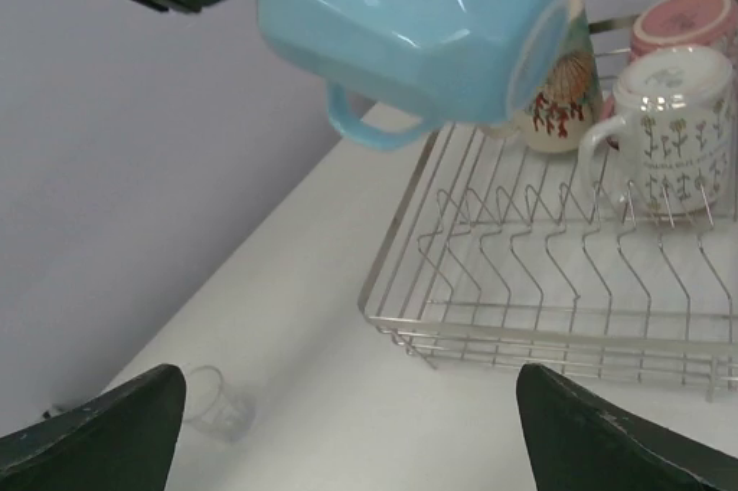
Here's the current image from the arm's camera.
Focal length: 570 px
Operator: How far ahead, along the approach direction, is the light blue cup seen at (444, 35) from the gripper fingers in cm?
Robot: approx. 11.2 cm
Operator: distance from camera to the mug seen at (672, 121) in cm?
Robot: approx. 44.4 cm
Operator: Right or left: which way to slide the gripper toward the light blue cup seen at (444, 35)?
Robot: right
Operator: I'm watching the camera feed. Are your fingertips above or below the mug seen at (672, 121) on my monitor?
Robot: below
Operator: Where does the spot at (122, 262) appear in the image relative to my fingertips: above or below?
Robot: above
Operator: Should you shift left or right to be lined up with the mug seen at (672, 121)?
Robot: right
